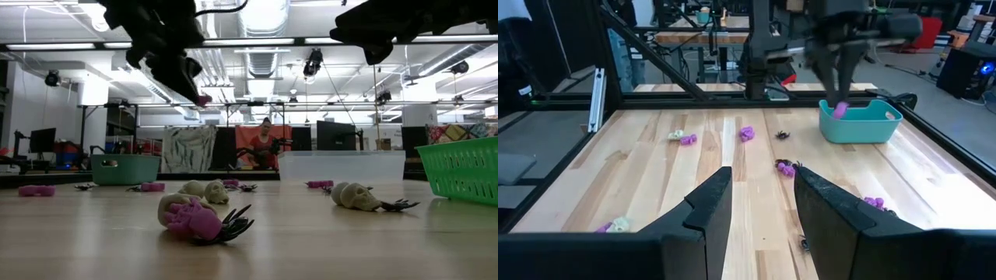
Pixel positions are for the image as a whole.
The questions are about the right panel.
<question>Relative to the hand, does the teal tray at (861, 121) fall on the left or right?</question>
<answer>right</answer>
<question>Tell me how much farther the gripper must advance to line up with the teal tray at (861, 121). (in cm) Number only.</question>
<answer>36.9</answer>
